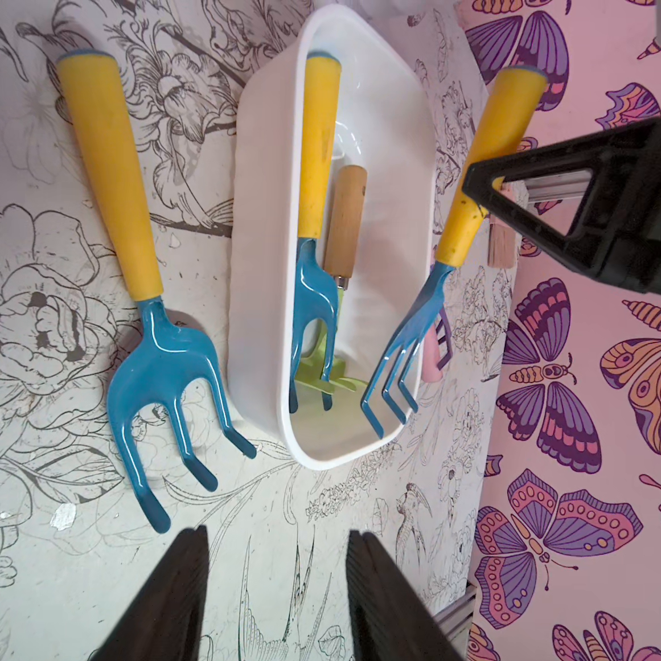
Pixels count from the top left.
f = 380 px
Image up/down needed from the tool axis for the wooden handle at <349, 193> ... Up.
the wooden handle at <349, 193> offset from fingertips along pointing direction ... 24.6 centimetres.
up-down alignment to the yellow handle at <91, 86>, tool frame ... Up by 10.3 centimetres.
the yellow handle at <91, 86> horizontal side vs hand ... Left.
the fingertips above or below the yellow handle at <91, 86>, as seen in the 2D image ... Below.
